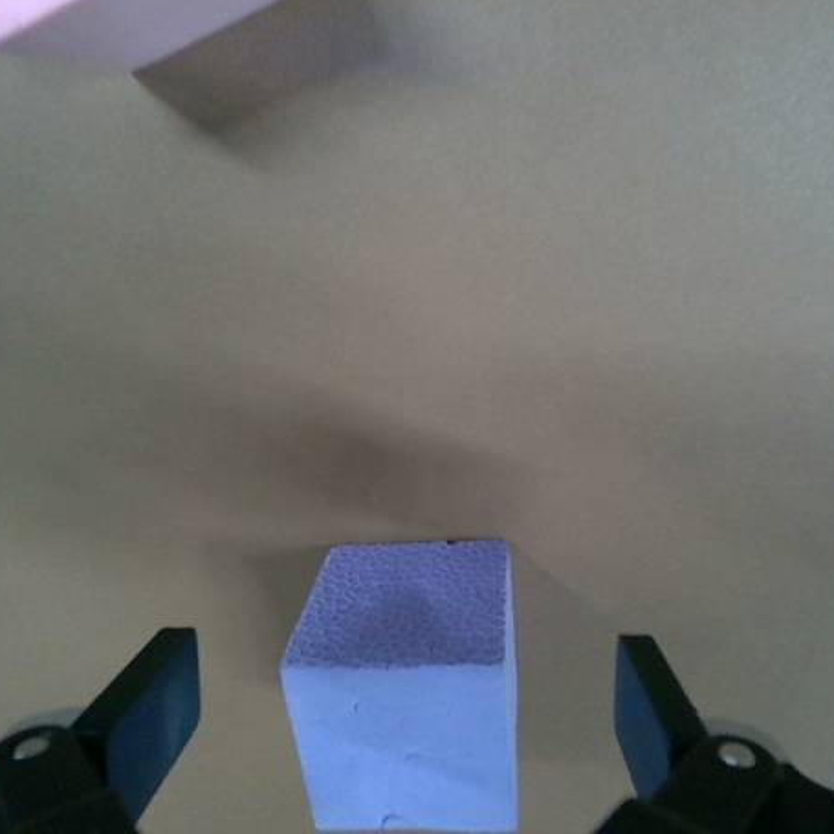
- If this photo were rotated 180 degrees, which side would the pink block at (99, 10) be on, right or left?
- right
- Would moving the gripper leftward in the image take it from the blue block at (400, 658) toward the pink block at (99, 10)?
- yes
